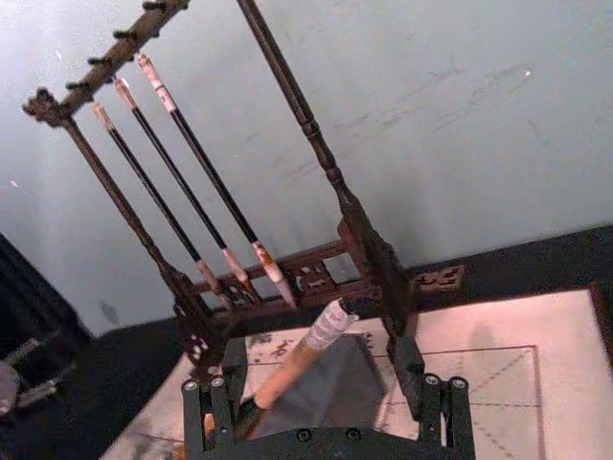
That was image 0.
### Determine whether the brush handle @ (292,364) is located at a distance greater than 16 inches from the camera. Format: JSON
{"estimate": false}

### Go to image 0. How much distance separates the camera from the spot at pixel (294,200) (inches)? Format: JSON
{"estimate_in": 19}

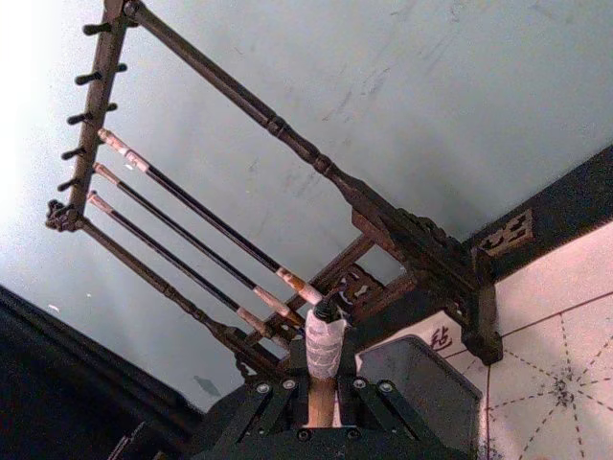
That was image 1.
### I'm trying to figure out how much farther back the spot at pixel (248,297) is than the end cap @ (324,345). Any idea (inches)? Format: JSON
{"estimate_in": 17}

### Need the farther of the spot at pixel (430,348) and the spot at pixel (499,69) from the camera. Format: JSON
{"estimate": "spot at pixel (499,69)"}

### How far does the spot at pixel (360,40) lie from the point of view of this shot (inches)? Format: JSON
{"estimate_in": 12}

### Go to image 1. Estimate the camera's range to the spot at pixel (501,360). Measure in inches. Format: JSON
{"estimate_in": 9}

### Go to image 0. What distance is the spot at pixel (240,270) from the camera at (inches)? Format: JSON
{"estimate_in": 15}

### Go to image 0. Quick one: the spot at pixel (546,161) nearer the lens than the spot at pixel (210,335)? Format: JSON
{"estimate": true}

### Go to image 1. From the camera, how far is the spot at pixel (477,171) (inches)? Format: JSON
{"estimate_in": 13}

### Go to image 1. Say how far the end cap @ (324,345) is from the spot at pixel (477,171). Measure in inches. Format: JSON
{"estimate_in": 10}

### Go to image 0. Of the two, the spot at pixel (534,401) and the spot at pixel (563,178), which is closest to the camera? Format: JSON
{"estimate": "spot at pixel (534,401)"}

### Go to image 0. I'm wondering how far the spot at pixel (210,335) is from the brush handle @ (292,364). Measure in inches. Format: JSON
{"estimate_in": 11}

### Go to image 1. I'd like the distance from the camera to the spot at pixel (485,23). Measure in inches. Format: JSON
{"estimate_in": 11}

